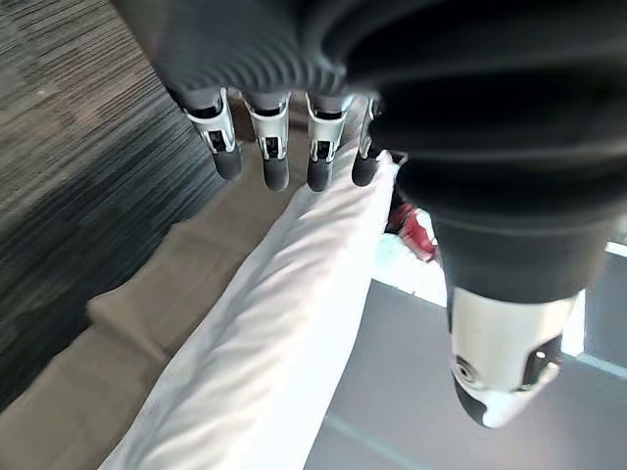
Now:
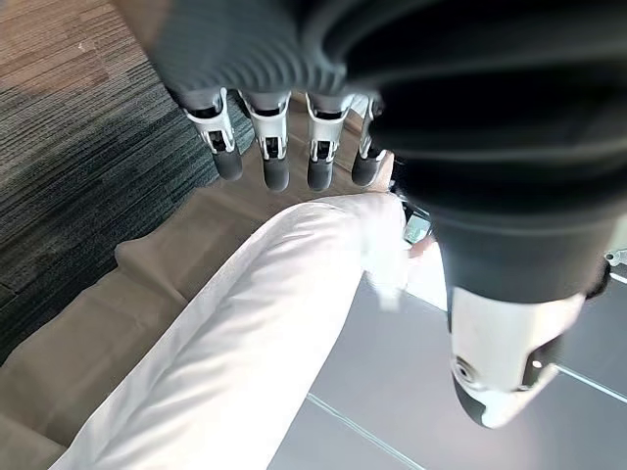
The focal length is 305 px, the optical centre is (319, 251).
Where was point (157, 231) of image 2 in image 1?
[136, 277]
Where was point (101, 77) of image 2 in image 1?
[68, 121]
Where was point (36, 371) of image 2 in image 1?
[8, 452]
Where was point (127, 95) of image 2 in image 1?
[101, 133]
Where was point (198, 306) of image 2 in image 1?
[179, 364]
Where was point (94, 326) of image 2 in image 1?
[68, 395]
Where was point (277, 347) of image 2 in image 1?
[271, 403]
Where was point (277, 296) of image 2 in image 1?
[267, 343]
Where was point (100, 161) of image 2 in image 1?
[77, 206]
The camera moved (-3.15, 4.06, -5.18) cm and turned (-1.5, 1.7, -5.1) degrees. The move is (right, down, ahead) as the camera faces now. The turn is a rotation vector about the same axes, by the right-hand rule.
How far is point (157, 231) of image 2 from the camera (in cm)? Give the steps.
In image 1: (136, 277)
Lens distortion: small
Corrected for the turn = (136, 277) rotated by (1.5, -1.7, 5.1) degrees = (122, 252)
Disparity in x = 122 − 157 = -35 px
Pixels from centre = 122 − 319 = -197 px
Depth = (focal length × move right − pixels from centre × move ahead) / disparity = (305 × (-3.15) − (-197) × (-5.18)) / (-35) = (-960.75 − 1020.46) / (-35) = -1981.21 / (-35) = 56.6 cm
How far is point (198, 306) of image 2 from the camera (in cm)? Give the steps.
In image 1: (179, 364)
Lens distortion: small
Corrected for the turn = (179, 364) rotated by (1.5, -1.7, 5.1) degrees = (160, 343)
Disparity in x = 160 − 198 = -38 px
Pixels from centre = 160 − 319 = -159 px
Depth = (focal length × move right − pixels from centre × move ahead) / disparity = (305 × (-3.15) − (-159) × (-5.18)) / (-38) = (-960.75 − 823.62) / (-38) = -1784.37 / (-38) = 47.0 cm
